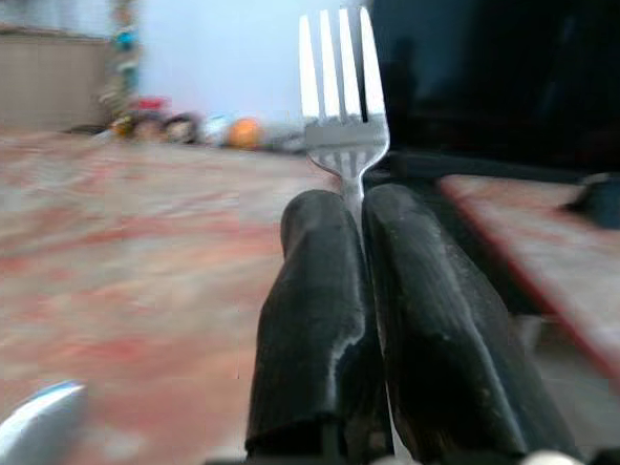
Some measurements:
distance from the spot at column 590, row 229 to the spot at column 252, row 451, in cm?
~72.8 cm
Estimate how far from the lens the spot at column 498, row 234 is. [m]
~0.583 m
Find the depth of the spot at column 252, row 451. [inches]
~2.5 in
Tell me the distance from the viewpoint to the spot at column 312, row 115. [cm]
~11.9 cm
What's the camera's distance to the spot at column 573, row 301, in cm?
~43.3 cm
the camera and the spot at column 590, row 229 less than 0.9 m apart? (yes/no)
yes
